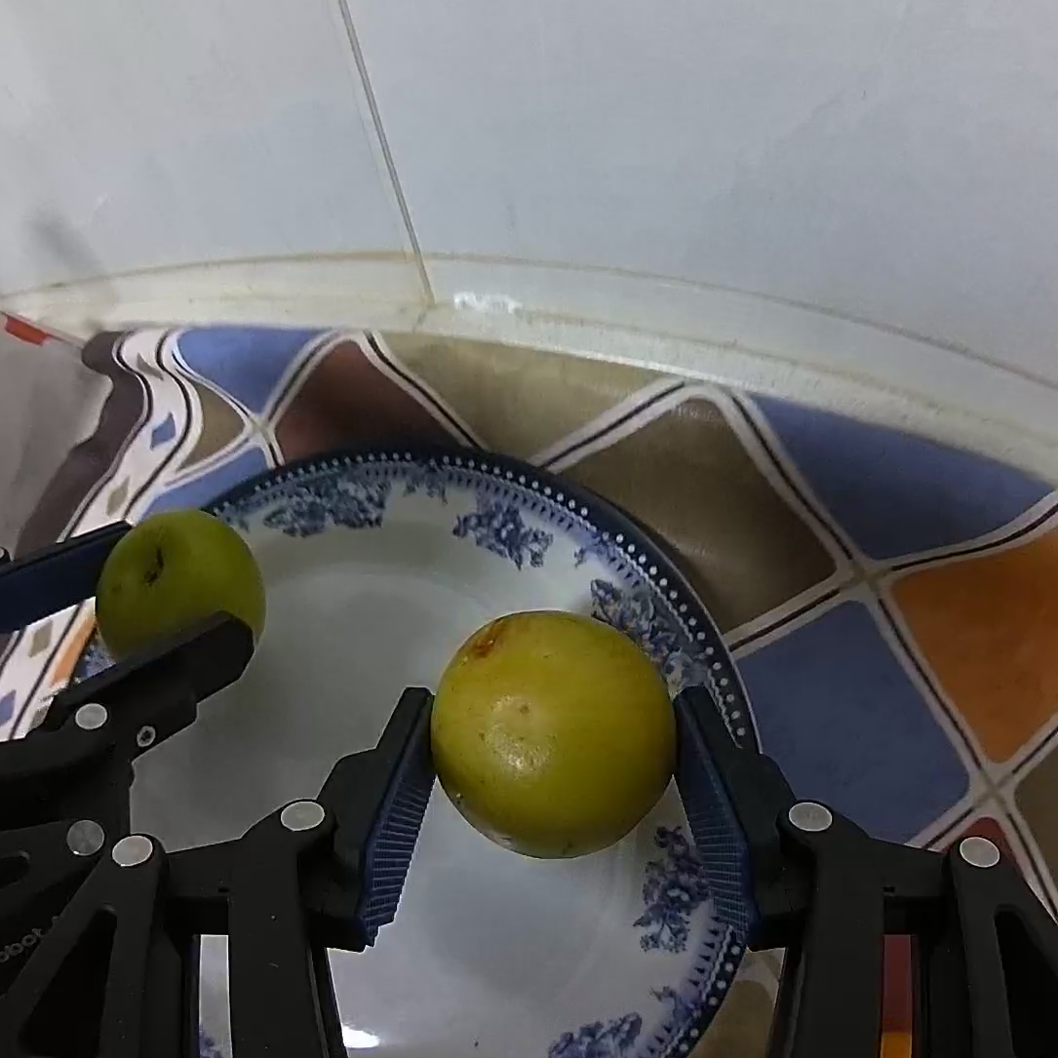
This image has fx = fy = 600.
Query: What's the actual width across the small yellowish fruit seen at (554, 724), in m?
Result: 0.045
Query: What's the spatial distance between the blue-and-white plate seen at (532, 997) and the small yellowish fruit seen at (554, 724), in m?
Result: 0.076
